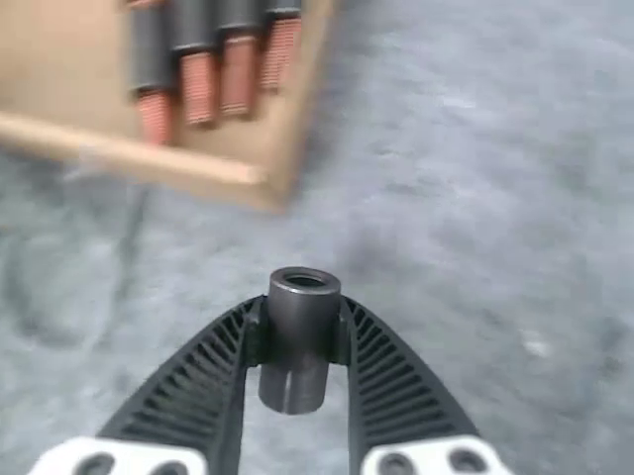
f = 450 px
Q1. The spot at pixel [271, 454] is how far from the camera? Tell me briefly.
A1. The depth of the spot at pixel [271, 454] is 6.0in.

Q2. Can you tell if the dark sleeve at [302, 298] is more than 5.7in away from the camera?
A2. no

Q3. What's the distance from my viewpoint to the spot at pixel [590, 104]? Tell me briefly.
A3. The estimated depth of the spot at pixel [590, 104] from the camera is 6.5in.

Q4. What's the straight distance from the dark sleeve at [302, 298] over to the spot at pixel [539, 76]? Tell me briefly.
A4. The distance separating the dark sleeve at [302, 298] and the spot at pixel [539, 76] is roughly 5.1in.

